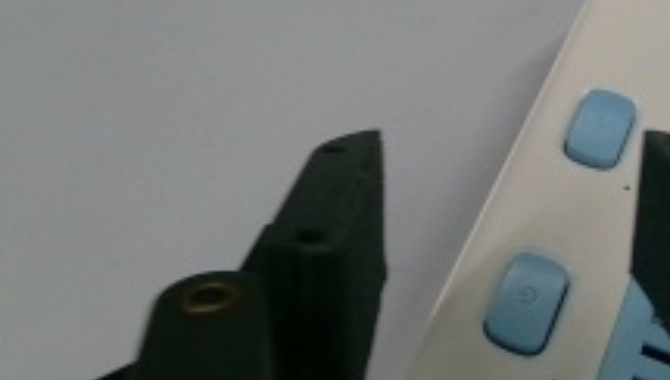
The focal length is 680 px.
Point <10, 113> lies at roughly 212 millimeters from the camera.
Point <42, 141> sits 203 millimeters from the camera.
Comparing how far point <42, 260> and point <634, 14> are from the camera, the nearer is point <634, 14>.
The vector from point <10, 113> to point <574, 57> has a length of 159 millimeters.
The camera's distance to point <129, 247> comes out to 179 millimeters.
Point <574, 57> appears at a camera distance of 147 millimeters.
Seen from the camera, point <627, 135> lies at a depth of 133 millimeters.
